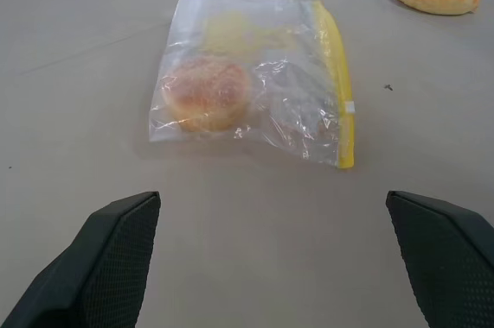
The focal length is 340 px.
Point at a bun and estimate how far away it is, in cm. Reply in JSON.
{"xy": [205, 91], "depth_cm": 21.6}
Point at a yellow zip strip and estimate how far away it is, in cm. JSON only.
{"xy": [329, 33], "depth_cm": 25.7}
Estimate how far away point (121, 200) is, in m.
0.088
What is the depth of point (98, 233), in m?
0.070
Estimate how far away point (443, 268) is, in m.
0.074
